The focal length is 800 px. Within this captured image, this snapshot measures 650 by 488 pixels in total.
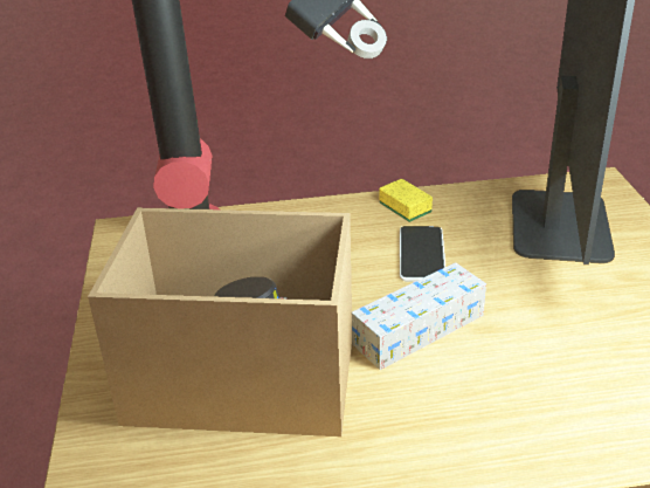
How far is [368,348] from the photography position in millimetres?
1169

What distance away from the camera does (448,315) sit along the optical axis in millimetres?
1200

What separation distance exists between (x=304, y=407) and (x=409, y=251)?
437mm

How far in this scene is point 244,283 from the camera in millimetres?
1061

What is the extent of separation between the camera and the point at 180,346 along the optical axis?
1003 millimetres

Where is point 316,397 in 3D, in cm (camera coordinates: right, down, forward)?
(-1.1, 19.4, 102.9)

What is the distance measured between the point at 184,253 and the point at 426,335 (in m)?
0.373

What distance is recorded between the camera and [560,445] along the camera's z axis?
3.414 feet

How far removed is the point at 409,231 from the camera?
4.732 feet

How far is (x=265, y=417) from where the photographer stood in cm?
105.9

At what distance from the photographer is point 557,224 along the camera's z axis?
1.420 meters

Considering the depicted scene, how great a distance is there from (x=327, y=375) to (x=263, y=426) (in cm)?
13.1

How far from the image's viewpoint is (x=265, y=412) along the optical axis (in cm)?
105.4

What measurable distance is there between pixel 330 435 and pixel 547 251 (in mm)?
540

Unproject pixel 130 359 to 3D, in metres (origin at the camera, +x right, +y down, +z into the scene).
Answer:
(-0.245, 0.145, 1.024)

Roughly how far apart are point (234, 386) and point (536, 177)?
842 mm

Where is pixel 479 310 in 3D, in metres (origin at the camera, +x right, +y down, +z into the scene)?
(0.239, 0.103, 1.243)
